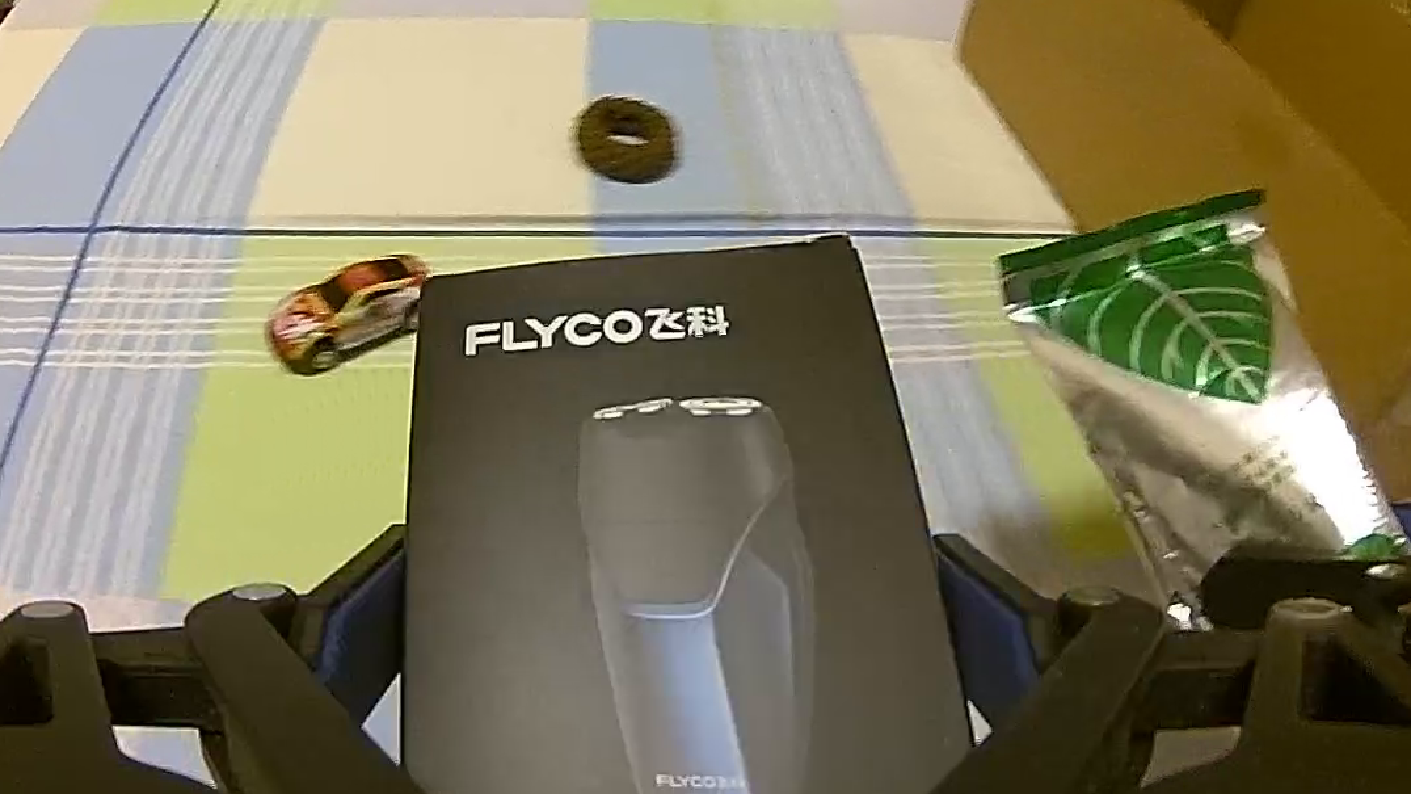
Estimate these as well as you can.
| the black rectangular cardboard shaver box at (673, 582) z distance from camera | 13.0 cm. |
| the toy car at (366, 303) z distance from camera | 33.3 cm. |
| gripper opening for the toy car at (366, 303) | 2.9 cm. |
